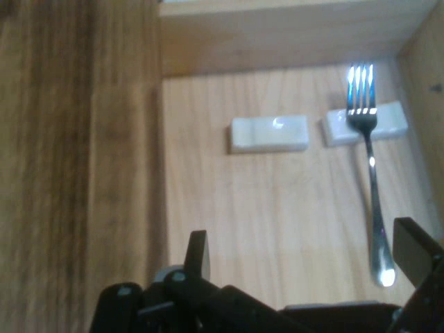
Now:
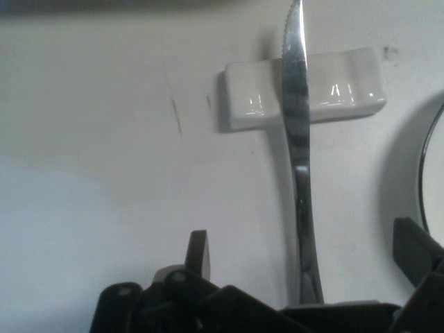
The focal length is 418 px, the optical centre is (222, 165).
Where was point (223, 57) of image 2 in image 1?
out of view
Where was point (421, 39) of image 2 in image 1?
out of view
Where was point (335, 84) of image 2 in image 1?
out of view
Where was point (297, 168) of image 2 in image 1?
out of view
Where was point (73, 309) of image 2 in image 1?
out of view
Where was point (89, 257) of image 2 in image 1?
out of view
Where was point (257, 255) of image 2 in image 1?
out of view
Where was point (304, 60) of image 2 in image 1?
out of view
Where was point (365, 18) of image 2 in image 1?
out of view
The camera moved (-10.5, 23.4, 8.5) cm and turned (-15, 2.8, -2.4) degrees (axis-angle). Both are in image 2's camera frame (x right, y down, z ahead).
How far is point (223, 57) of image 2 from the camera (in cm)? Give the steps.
Match in image 1: out of view, so can't triangulate
Depth ~ 29.6 cm
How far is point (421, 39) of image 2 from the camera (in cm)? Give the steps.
Match in image 1: out of view, so can't triangulate
Depth ~ 30.3 cm
